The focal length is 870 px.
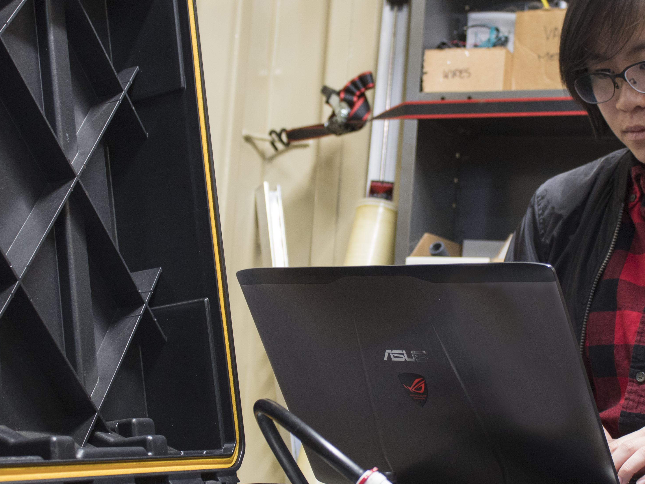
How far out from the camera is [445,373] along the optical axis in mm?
718

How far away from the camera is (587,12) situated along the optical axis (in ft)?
3.90

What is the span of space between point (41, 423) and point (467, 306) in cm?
49

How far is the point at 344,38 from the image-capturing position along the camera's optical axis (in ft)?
8.26

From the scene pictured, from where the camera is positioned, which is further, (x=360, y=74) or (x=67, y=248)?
(x=360, y=74)

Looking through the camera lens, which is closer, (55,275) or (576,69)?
(55,275)

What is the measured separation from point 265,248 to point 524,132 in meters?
0.85

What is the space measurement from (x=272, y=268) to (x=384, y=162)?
5.55 feet

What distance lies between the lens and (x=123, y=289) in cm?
102

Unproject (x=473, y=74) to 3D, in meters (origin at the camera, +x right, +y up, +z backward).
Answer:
(0.39, 0.43, -2.22)

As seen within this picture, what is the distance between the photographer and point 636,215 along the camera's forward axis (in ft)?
4.46

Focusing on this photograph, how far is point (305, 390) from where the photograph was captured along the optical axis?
85cm

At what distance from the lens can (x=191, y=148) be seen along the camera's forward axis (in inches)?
40.1

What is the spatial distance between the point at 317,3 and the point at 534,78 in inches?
26.7

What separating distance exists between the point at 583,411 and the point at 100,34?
2.40 ft

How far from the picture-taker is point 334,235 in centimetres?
252

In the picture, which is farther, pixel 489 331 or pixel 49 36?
pixel 49 36

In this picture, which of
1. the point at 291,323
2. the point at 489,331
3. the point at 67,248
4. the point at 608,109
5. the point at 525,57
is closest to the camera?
the point at 489,331

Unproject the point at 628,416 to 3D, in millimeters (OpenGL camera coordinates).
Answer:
(446, -255, -1229)

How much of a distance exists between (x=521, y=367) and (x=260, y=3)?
1755 mm

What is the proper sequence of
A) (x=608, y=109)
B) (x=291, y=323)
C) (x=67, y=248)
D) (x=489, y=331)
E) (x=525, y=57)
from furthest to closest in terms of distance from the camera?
(x=525, y=57), (x=608, y=109), (x=67, y=248), (x=291, y=323), (x=489, y=331)

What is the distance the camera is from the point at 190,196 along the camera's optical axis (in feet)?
3.29

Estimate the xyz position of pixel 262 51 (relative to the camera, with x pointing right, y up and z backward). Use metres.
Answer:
(-0.15, 0.49, -2.28)
